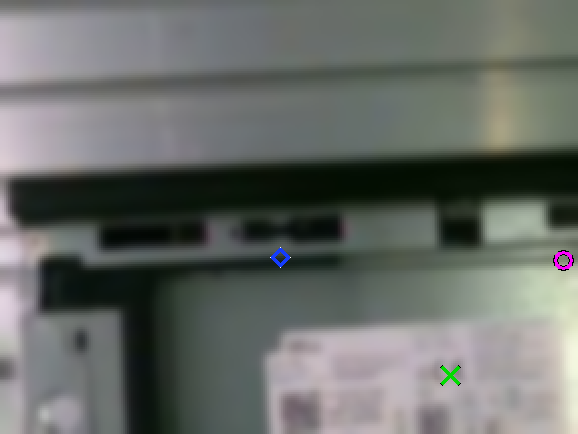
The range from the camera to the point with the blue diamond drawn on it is 21.8 centimeters.
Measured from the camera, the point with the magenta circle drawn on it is 23.5 centimeters away.
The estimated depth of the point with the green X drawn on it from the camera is 22.8 centimeters.
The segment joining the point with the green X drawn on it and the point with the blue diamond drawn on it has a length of 5.4 centimeters.
